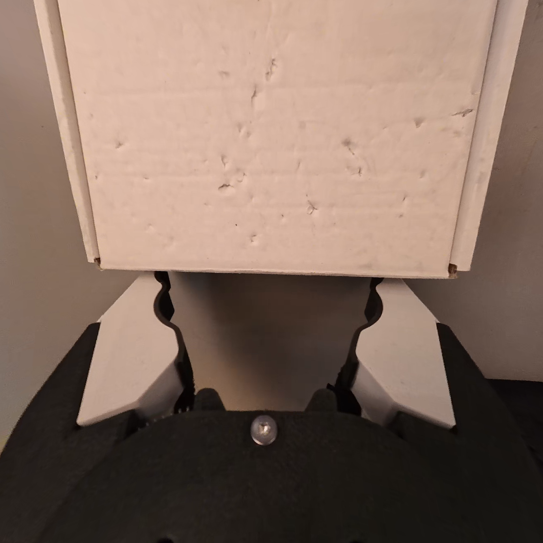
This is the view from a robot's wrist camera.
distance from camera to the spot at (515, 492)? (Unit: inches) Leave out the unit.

1.7

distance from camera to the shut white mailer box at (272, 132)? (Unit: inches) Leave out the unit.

3.2

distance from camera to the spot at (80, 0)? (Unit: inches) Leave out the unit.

3.0

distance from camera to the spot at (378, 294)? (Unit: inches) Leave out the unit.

3.7

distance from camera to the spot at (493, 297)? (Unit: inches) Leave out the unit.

5.7

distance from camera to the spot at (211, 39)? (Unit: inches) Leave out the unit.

3.0

